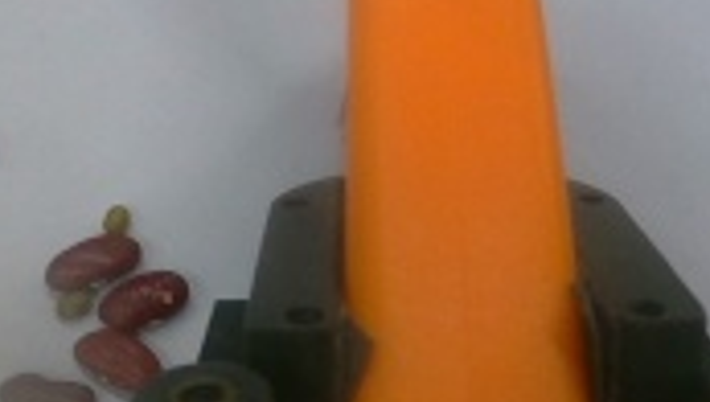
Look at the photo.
How far does the spot at [695, 260] lie from the point of view of this shot? In centimetres, please. 16.9
The spot at [182, 260] — depth? In centimetres, please. 15.8
distance camera the spot at [428, 141]
In centimetres, please. 7.9
